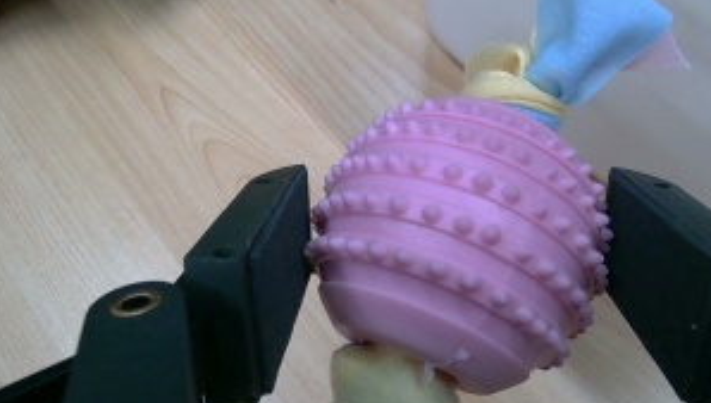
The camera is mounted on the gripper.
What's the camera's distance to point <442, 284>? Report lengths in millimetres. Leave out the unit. 75
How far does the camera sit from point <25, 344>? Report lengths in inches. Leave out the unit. 9.7
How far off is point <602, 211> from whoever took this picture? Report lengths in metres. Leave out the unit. 0.089
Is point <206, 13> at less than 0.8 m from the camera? yes
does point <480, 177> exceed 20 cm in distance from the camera no
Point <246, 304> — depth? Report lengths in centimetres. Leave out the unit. 7.3
